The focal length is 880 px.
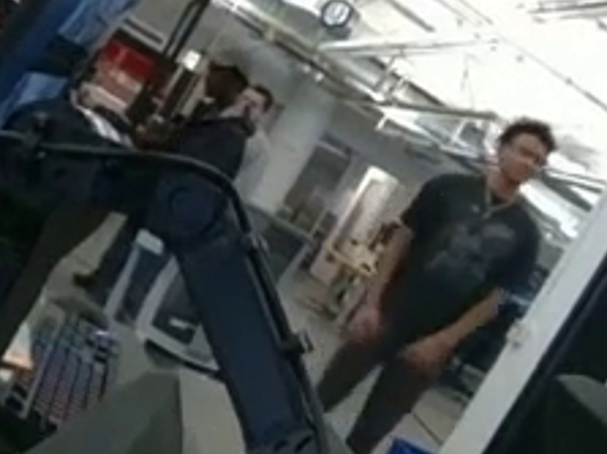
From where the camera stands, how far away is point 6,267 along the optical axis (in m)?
0.491

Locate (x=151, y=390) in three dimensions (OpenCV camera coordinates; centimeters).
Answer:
(-1.7, 1.9, 10.0)

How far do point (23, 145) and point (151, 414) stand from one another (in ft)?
1.304

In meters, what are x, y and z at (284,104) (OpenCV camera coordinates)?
(-0.110, -0.673, 4.913)

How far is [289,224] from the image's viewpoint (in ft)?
16.078

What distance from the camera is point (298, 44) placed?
16.010 ft

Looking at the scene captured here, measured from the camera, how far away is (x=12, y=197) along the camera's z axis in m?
0.475

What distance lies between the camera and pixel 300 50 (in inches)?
192.52

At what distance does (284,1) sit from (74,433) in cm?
492.2

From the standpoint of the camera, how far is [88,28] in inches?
36.98

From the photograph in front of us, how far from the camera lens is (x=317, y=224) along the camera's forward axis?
16.020ft

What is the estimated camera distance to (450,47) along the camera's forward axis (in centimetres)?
482.8

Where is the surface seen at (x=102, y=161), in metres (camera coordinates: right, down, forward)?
(-0.105, -0.034, 0.460)

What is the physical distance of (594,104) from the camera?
4.698 m
